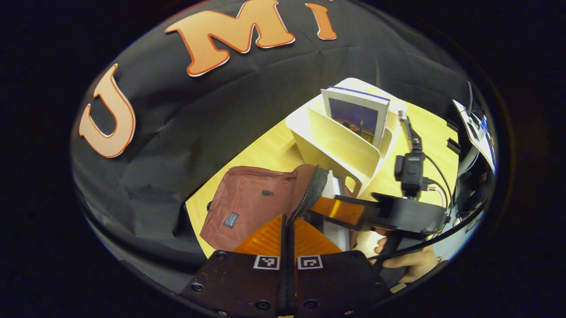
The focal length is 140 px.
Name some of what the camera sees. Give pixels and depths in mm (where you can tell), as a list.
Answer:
- maroon schoolbag [247, 203]: 366 mm
- white book [331, 188]

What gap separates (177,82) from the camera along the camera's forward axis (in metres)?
0.242

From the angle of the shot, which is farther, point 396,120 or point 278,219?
point 396,120

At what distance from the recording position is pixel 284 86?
0.507 metres

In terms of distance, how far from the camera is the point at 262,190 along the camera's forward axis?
0.379 m

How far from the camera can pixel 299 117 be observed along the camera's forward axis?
0.376 m

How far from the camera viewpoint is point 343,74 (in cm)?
68.6

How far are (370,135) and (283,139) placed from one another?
1.206ft

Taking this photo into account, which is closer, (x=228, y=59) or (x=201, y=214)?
(x=228, y=59)

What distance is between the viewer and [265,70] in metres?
0.394

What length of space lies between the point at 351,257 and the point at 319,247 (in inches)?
1.02

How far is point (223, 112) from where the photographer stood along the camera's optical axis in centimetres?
42.8

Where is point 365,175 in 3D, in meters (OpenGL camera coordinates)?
(0.242, -0.046, -0.362)

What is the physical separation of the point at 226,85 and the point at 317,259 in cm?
48.7

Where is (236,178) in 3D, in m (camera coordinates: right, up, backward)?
(-0.135, -0.055, -0.401)

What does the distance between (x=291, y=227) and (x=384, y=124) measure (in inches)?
11.26

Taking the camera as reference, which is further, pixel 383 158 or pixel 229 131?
pixel 229 131

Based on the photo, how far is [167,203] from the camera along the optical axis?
1.488 feet
